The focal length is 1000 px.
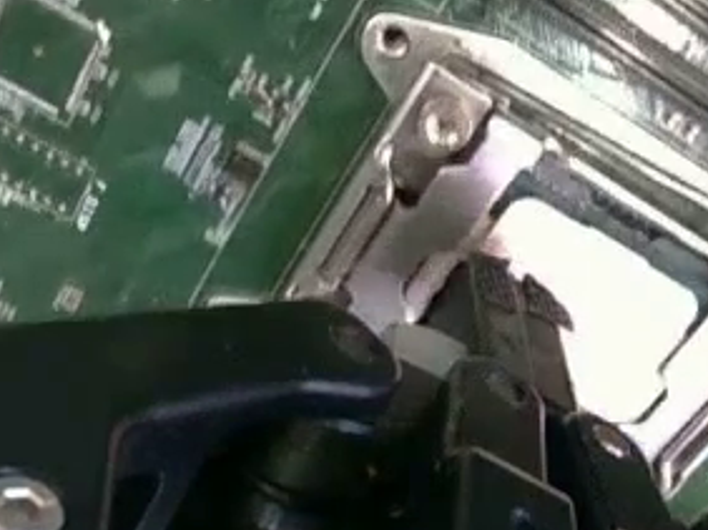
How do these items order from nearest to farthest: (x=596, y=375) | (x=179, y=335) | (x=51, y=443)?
(x=51, y=443) < (x=179, y=335) < (x=596, y=375)

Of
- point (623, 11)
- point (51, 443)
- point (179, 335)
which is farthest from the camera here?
point (623, 11)

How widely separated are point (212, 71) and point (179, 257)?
0.033m

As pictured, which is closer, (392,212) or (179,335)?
(179,335)

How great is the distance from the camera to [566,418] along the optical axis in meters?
0.129

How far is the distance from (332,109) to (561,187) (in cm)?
3.8

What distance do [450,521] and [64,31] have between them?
10.7cm

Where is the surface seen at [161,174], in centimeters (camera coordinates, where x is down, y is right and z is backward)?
(-1.4, -3.1, -16.8)

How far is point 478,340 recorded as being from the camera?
0.135m

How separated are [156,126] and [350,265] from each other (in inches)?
1.49

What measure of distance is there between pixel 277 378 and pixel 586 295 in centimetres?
7.7

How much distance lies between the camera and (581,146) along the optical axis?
15.8cm

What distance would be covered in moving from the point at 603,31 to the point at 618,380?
5.9 cm

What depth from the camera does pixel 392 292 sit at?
0.167 meters

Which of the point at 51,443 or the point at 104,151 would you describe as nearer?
the point at 51,443

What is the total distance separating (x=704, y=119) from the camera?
157 mm

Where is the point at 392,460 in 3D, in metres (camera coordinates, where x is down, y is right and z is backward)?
(0.022, 0.004, -0.111)

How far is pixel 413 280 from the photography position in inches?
6.53

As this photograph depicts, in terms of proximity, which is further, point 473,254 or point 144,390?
point 473,254

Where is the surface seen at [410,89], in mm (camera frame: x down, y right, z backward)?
(-26, 9, -155)

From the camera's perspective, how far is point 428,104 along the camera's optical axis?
15.4 cm

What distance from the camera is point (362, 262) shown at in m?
0.166

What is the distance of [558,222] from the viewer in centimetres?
15.9
